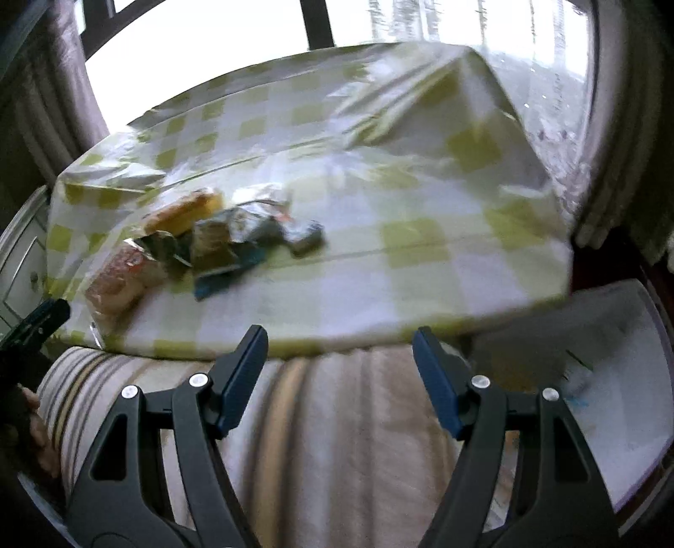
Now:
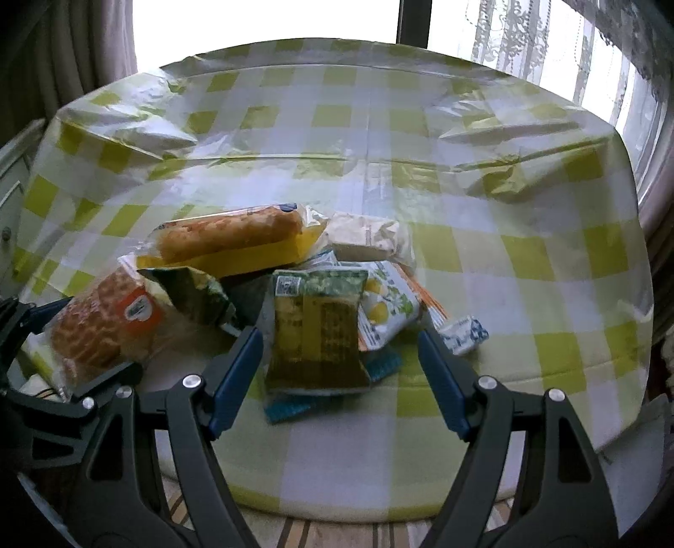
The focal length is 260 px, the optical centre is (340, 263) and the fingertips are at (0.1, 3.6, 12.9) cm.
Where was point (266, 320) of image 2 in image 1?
[192, 244]
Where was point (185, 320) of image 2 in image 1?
[159, 262]
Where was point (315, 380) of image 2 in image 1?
[211, 265]
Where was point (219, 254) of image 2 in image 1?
[171, 222]
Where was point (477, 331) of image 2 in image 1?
[313, 226]
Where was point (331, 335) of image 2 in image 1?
[213, 238]
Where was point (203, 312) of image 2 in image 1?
[165, 252]
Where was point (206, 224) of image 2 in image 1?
[164, 210]
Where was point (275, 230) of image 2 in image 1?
[196, 202]
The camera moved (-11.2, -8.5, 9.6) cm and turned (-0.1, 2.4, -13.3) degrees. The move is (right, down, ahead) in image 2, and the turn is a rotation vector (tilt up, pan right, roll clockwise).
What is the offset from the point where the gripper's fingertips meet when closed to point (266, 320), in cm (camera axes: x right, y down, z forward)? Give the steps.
Same point in image 1: (192, 244)
Lens distortion: too large to triangulate
Depth ≈ 13.7 cm
Right of the camera ≈ -4.1 cm
Down from the camera ≈ 3.2 cm
From the fingertips = (right, down, depth) − fingertips = (-4.1, 3.2, 13.7) − (0.1, 3.6, 12.9) = (-4.2, -0.4, 0.8) cm
Between the fingers? maybe
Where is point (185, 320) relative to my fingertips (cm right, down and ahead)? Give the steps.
Same point in image 1: (159, 262)
Lens distortion: too large to triangulate
Depth ≈ 13.9 cm
Right of the camera ≈ -9.7 cm
Down from the camera ≈ 3.6 cm
From the fingertips = (right, down, depth) − fingertips = (-9.7, 3.6, 13.9) − (0.1, 3.6, 12.9) = (-9.8, 0.0, 1.0) cm
Between the fingers? no
